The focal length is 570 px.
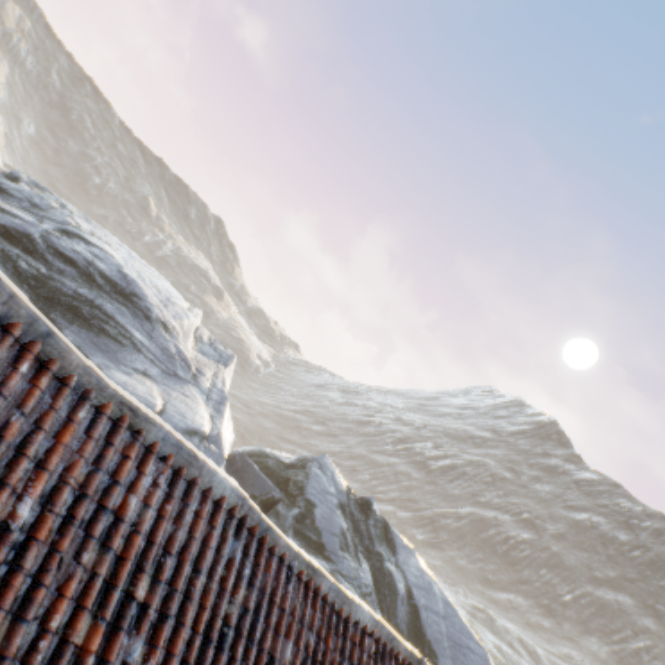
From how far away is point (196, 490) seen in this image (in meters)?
4.97

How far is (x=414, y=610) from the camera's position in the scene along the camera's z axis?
2182 cm

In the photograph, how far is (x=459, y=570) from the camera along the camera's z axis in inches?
3098

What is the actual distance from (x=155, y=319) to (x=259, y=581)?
17530mm

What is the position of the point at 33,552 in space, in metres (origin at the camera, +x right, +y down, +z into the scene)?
(-1.95, 1.43, 3.56)

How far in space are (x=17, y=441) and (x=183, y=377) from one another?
17.8 meters

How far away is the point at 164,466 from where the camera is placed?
15.5 feet

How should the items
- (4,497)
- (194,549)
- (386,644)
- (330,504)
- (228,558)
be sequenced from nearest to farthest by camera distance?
1. (4,497)
2. (194,549)
3. (228,558)
4. (386,644)
5. (330,504)

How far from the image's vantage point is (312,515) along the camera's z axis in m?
22.5

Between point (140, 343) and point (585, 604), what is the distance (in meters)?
80.7

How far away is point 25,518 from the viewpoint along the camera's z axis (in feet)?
11.8

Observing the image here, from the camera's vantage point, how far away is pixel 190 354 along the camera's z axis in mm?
22777

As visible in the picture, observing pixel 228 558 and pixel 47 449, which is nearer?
pixel 47 449

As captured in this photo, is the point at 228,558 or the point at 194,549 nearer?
the point at 194,549

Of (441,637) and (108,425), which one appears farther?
(441,637)

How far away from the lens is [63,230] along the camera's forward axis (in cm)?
2119

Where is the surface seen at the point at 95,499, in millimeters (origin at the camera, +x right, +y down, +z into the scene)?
(-1770, 1240, 4122)

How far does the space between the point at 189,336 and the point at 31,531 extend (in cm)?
2051

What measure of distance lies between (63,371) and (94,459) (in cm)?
70

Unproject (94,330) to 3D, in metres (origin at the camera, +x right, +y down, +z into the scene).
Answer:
(-8.26, -0.04, 19.12)

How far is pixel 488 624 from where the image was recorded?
56712mm

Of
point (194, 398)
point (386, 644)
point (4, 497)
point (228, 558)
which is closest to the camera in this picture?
point (4, 497)

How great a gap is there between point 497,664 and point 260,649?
46.2 meters
